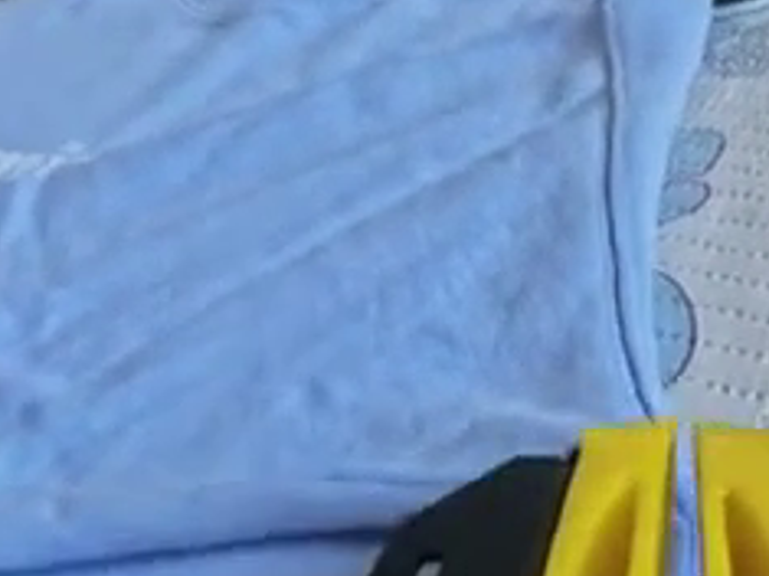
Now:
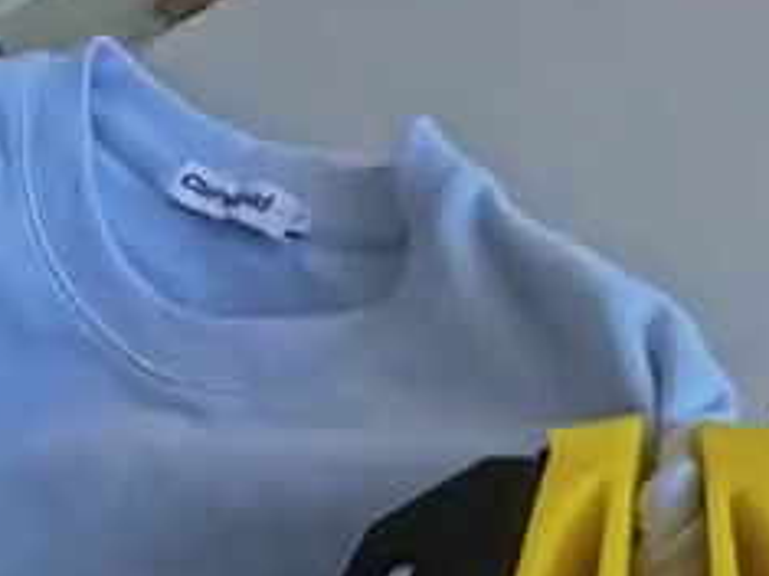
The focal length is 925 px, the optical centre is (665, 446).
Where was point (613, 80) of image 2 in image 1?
out of view
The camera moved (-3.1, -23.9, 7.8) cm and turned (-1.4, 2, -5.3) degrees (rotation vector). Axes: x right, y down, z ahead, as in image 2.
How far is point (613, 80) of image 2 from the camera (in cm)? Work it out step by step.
Same point in image 1: out of view, so can't triangulate
Depth by eye ≈ 52.5 cm
